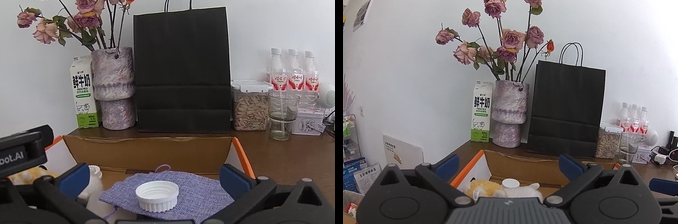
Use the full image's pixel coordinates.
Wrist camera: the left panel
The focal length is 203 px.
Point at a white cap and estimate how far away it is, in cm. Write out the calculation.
Position in the image: (157, 195)
Edge pixels: (136, 197), (177, 197)
Span in the image = 177 - 136 = 41 px
Actual span ≈ 3.8 cm
Distance from the camera = focal length * actual span / span in the image = 203 * 3.8 / 41 = 18.8 cm
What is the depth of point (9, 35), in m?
0.74
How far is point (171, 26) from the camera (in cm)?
49.5
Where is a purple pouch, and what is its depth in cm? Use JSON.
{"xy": [195, 188], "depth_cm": 21.4}
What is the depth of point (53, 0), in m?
0.64
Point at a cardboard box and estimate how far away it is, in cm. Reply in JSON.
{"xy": [149, 151], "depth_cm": 35.1}
